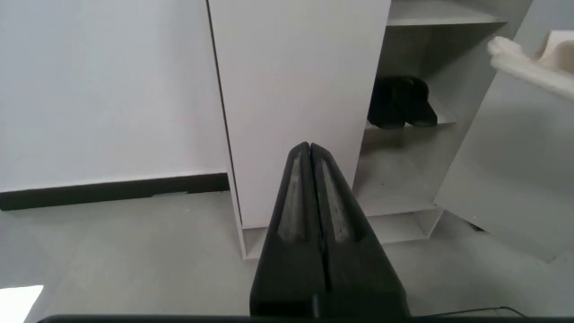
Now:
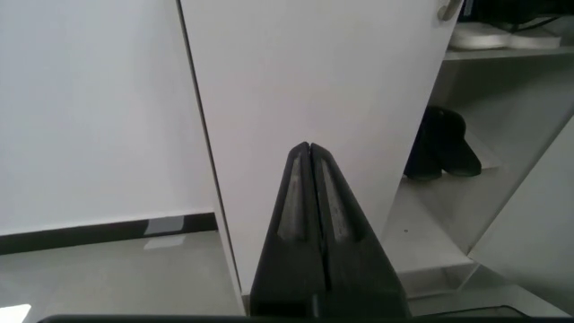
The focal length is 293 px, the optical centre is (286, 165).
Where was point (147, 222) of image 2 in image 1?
[163, 181]
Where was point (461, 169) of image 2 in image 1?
[421, 120]
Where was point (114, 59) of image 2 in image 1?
[137, 31]
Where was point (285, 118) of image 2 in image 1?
[273, 68]
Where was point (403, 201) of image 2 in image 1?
[379, 159]
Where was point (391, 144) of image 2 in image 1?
[358, 93]
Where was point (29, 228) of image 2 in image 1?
[59, 184]
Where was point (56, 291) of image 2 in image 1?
[83, 235]
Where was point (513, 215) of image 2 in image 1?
[465, 160]
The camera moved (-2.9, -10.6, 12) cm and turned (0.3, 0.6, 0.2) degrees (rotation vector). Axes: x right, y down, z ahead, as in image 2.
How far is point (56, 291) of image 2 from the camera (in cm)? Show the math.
Same point in image 1: (83, 235)
Lens distortion: small
Corrected for the turn = (83, 235) rotated by (-0.3, -0.6, -0.2) degrees = (78, 238)
Parallax in y = 238 - 291 = -53 px
Pixels from centre = 238 - 165 = 73 px
Depth = (focal length × move down - pixels from centre × move ahead) / parallax = (293 × (-10.6) - 73 × 12) / (-53) = (-3105.8 - 876) / (-53) = -3981.8 / (-53) = 75.1 cm
